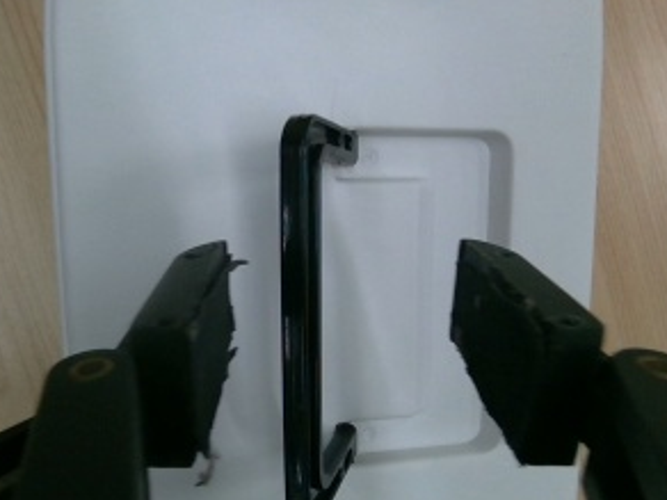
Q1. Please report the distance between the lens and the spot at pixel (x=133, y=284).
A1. From the viewpoint of this photo, the spot at pixel (x=133, y=284) is 138 millimeters away.

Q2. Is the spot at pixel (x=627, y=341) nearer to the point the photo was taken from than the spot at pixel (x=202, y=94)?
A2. no

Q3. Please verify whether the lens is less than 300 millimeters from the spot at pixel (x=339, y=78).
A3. yes

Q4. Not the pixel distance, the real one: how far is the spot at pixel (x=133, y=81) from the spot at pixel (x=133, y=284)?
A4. Between the spot at pixel (x=133, y=81) and the spot at pixel (x=133, y=284), the distance is 58 millimeters.

